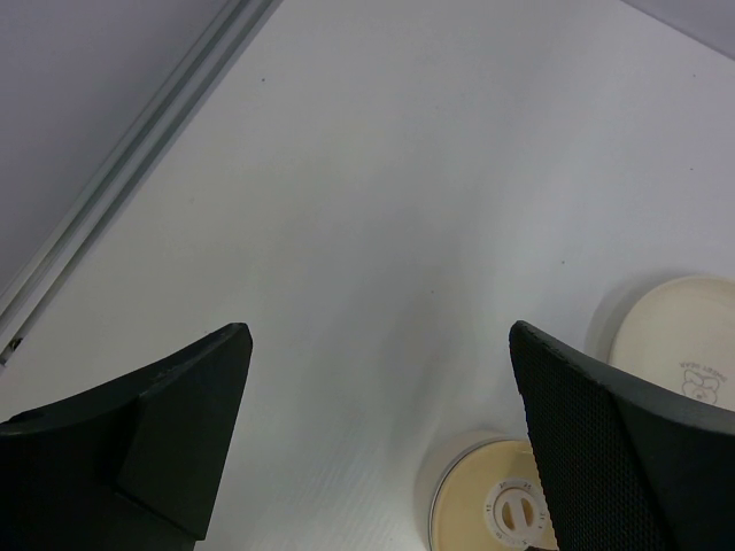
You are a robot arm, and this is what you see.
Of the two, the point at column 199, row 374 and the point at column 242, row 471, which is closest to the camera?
the point at column 199, row 374
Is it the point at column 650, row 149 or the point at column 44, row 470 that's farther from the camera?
The point at column 650, row 149 is further.
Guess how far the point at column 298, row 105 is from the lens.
Roughly 0.424 meters.
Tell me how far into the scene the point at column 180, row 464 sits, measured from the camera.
It's roughly 0.102 meters from the lens.
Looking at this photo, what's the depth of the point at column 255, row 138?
Approximately 0.413 meters.
